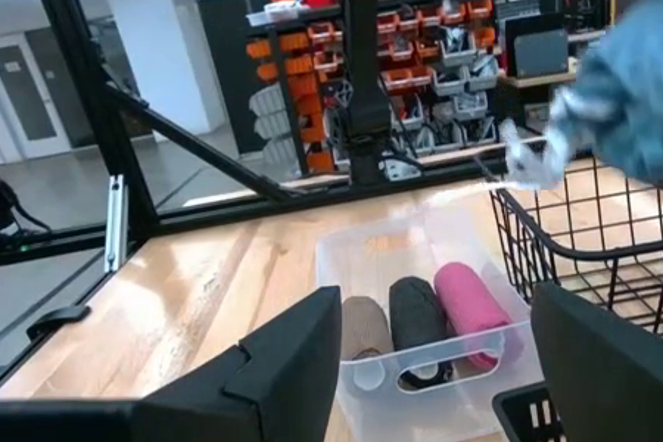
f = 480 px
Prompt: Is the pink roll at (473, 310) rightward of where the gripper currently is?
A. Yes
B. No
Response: A

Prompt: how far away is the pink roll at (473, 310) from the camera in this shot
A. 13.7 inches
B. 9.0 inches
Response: A

